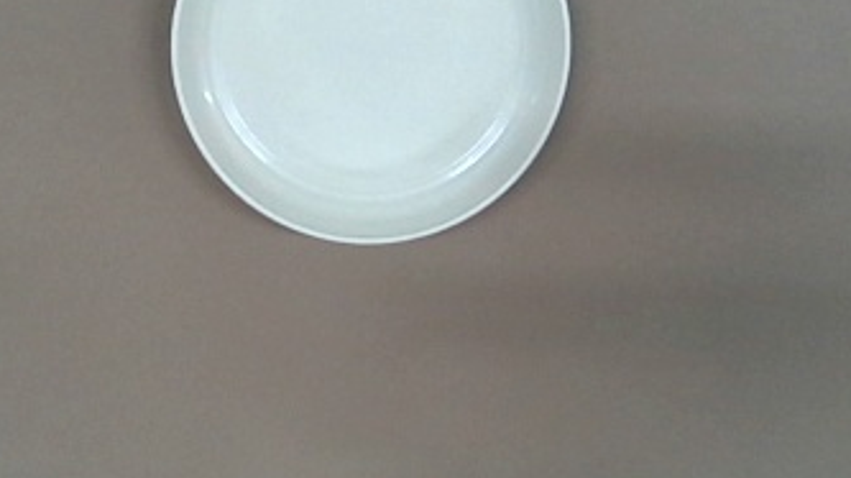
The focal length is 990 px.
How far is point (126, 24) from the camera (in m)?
0.508
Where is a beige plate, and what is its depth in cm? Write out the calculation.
Location: (371, 44)
Opposite edges: (169, 46), (571, 46)
Size in pixels = 571 - 169 = 402 px
True size ≈ 19.9 cm
Distance from the camera = focal length * true size / size in pixels = 990 * 19.9 / 402 = 49.0 cm
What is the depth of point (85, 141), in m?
0.525
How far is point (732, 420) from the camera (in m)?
0.578
